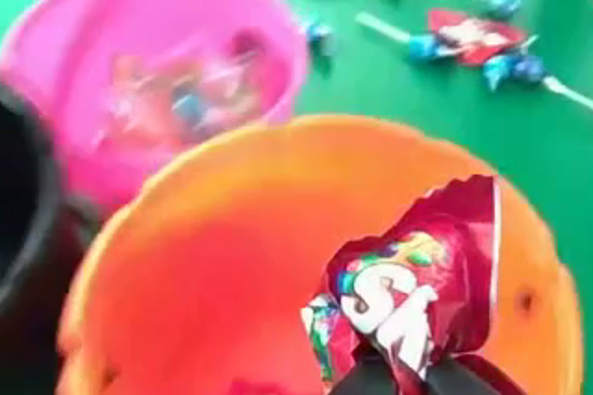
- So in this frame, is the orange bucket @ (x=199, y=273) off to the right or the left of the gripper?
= left
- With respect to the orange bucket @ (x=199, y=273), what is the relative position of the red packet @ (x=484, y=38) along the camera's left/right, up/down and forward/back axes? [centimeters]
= 17.5 right / 19.1 up / 21.1 forward
